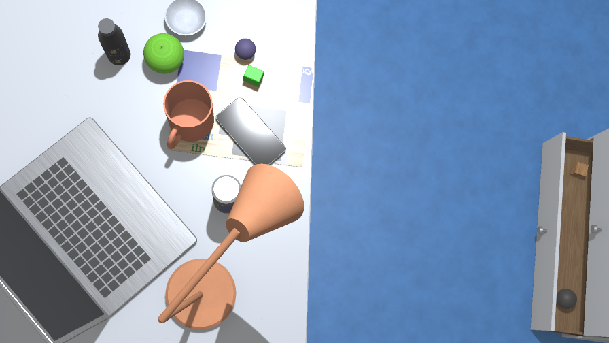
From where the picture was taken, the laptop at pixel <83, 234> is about 1.35 m away.
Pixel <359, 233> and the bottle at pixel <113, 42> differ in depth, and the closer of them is the bottle at pixel <113, 42>.
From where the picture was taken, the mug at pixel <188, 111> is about 1.42 m away.
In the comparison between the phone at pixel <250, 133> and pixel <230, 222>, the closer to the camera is pixel <230, 222>.
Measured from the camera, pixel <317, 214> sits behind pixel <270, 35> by 0.87 m.
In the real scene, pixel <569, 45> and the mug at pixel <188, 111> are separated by 1.68 m, point to point.
